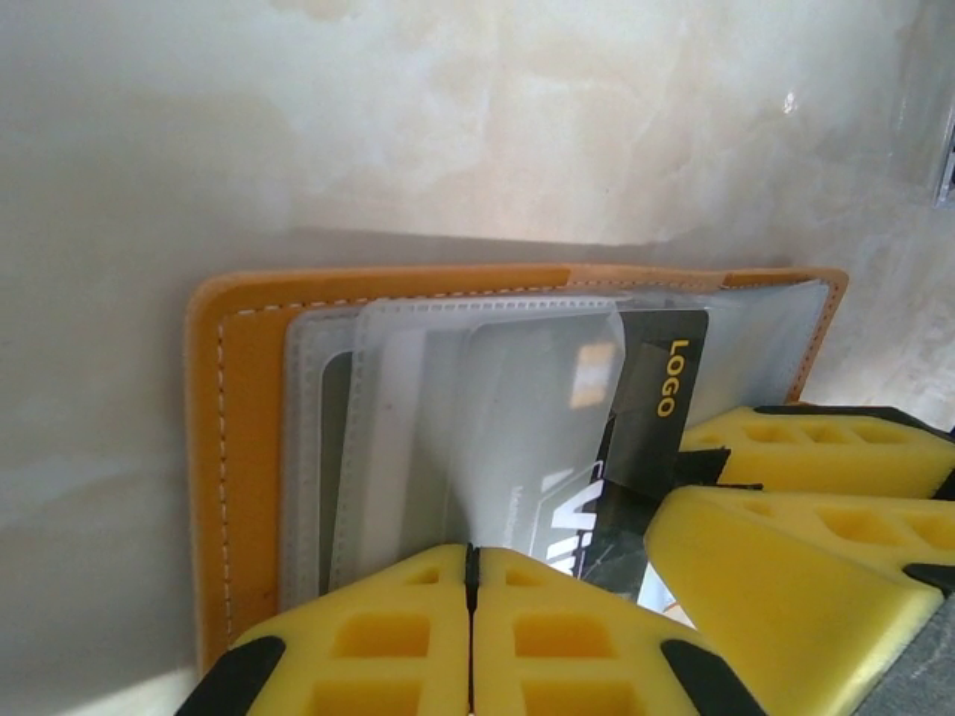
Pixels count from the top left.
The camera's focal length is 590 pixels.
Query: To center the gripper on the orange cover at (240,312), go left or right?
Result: left
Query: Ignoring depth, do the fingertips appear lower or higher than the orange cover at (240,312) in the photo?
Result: In the photo, the fingertips appear lower than the orange cover at (240,312).
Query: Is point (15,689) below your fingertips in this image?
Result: Yes.
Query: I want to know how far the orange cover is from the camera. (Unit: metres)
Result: Close to 0.066m.
